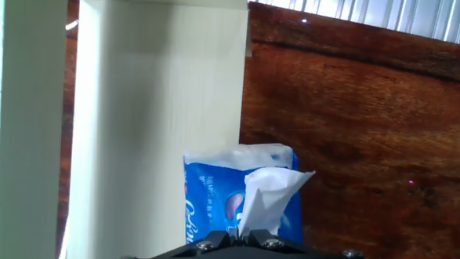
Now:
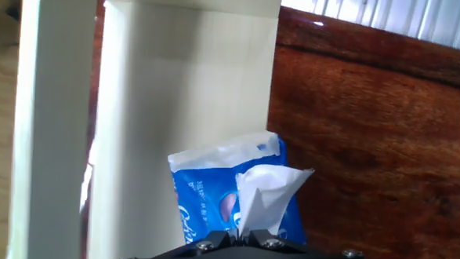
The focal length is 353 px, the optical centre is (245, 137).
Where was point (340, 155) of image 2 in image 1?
[325, 149]
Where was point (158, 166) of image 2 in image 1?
[138, 162]
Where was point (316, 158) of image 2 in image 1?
[302, 153]
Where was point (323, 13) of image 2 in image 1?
[302, 9]
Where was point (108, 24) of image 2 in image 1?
[83, 23]
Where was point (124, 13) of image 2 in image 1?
[98, 10]
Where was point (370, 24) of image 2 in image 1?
[349, 19]
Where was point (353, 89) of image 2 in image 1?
[335, 84]
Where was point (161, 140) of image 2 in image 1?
[137, 135]
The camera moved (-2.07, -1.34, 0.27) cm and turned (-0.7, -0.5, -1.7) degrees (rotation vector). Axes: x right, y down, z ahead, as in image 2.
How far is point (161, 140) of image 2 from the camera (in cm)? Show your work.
Same point in image 1: (137, 135)
Lens distortion: small
Without the rotation = (137, 135) rotated by (0.7, 0.5, 1.7) degrees = (141, 128)
Parallax in x = 141 - 161 = -20 px
Pixels from centre = 141 - 245 = -104 px
Depth = (focal length * move right - pixels from centre * move ahead) / parallax = (353 * (-2.07) - (-104) * 0.27) / (-20) = (-730.71 - (-28.08)) / (-20) = -702.63 / (-20) = 35.1 cm
